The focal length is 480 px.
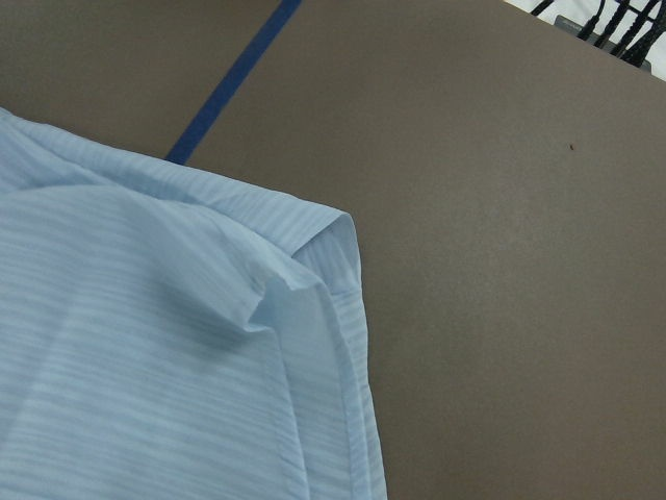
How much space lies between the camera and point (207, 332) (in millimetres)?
216

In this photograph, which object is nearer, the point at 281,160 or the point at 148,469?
the point at 148,469

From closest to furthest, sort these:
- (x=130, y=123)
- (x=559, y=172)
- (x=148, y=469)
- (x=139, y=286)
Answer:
(x=148, y=469) < (x=139, y=286) < (x=130, y=123) < (x=559, y=172)

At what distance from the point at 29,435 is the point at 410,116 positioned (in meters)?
0.235

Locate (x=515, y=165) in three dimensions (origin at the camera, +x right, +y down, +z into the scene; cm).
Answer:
(10.1, -4.6, 26.8)

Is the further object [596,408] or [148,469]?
[596,408]

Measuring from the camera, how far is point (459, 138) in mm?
268

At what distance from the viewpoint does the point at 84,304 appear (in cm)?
20.9

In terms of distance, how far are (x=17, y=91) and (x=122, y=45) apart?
0.057 meters

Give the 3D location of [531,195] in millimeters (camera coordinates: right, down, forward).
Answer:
(108, -29, 263)

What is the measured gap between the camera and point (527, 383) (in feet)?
0.756

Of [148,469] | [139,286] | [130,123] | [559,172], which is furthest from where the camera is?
[559,172]

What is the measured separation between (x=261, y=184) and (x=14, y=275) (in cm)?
11.7

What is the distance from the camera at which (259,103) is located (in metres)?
0.255

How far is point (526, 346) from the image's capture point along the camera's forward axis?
23.6 centimetres

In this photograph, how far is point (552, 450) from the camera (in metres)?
0.222

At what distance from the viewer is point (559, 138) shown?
0.910 feet

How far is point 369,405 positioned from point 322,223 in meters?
0.086

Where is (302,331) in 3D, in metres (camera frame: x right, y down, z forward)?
(-0.015, 0.038, 0.222)

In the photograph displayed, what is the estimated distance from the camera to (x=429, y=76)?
278mm

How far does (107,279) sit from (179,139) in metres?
0.079

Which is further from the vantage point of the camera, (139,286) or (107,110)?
(107,110)

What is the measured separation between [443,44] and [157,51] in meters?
0.163
